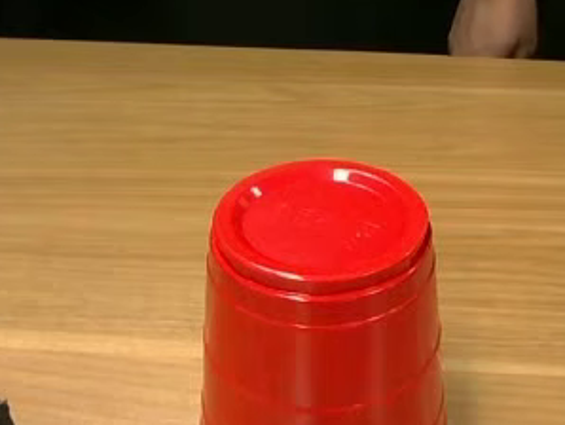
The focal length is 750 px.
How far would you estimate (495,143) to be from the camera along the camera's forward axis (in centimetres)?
47.3

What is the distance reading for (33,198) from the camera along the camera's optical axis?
17.19 inches

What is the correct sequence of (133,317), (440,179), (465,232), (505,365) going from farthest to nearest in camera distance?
(440,179)
(465,232)
(133,317)
(505,365)

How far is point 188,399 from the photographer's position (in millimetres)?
305

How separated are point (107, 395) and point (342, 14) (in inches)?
17.48

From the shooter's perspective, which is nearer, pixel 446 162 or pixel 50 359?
pixel 50 359

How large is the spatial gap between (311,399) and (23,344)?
0.184 m

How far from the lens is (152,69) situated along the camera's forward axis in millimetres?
589

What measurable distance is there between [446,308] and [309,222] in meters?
0.160

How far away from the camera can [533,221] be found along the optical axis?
398 mm

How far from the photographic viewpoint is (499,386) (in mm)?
300

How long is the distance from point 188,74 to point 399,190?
0.396 meters

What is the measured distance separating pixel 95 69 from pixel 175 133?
0.134 m

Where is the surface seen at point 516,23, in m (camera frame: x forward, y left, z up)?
(0.610, -0.199, 0.161)

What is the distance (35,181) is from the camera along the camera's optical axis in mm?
453

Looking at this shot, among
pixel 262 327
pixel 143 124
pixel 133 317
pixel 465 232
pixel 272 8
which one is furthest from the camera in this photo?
pixel 272 8

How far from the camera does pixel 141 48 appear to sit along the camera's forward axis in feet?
2.058

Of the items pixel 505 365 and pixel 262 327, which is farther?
pixel 505 365

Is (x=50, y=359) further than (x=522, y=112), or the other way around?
(x=522, y=112)

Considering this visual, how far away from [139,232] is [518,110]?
0.907 feet

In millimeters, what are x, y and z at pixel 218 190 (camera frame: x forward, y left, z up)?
(435, 36, 13)

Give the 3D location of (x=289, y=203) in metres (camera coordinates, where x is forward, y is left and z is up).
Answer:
(0.209, -0.002, 0.003)

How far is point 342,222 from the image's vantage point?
0.660 feet
